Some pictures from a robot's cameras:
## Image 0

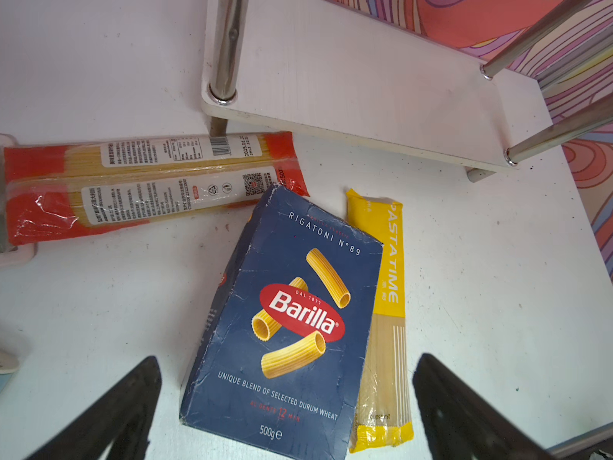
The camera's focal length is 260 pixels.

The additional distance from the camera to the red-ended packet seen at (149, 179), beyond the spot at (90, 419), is 18.1 cm.
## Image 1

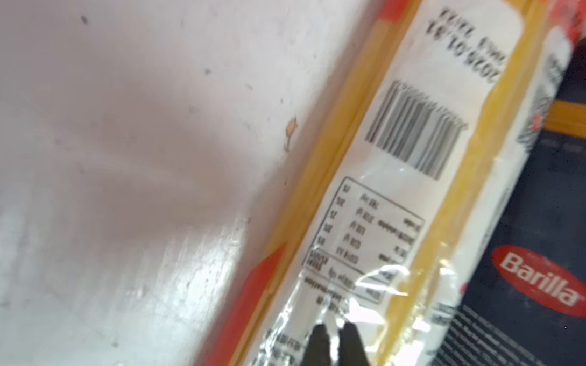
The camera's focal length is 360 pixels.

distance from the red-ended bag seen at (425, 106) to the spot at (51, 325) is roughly 12.1 cm
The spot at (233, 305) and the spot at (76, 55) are 8.5 cm apart.
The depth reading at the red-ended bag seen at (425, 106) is 10.7 cm.
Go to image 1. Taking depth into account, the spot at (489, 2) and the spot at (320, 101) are 6.1 cm apart.
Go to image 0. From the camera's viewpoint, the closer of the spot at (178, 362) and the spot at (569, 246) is the spot at (178, 362).
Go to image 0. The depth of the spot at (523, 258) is 50.1 cm.
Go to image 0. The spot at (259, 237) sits 23.4 cm from the camera.
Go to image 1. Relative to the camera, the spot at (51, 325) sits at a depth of 11.0 cm.
